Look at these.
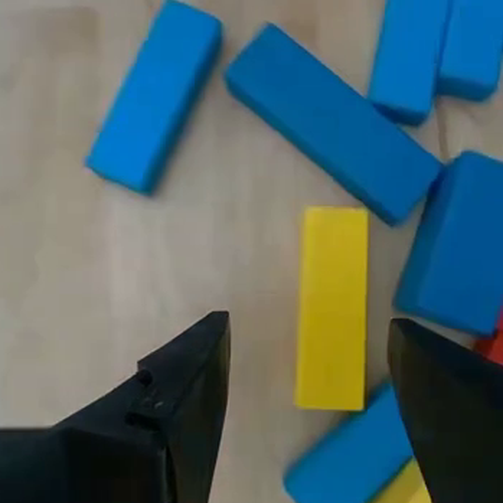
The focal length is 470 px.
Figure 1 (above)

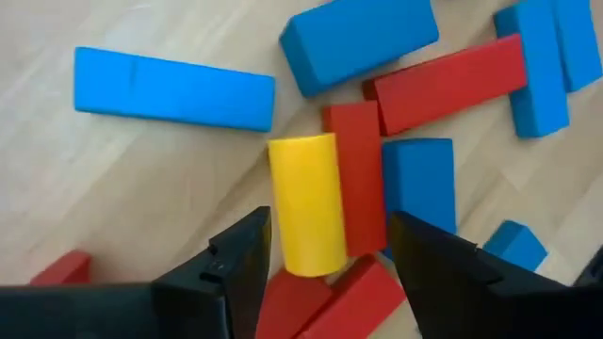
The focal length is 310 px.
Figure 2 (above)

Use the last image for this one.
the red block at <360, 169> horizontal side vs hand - right
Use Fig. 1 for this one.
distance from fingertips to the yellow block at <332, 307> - 6.2 centimetres
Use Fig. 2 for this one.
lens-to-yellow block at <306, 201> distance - 12.8 centimetres
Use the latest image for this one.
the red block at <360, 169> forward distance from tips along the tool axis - 4.0 centimetres
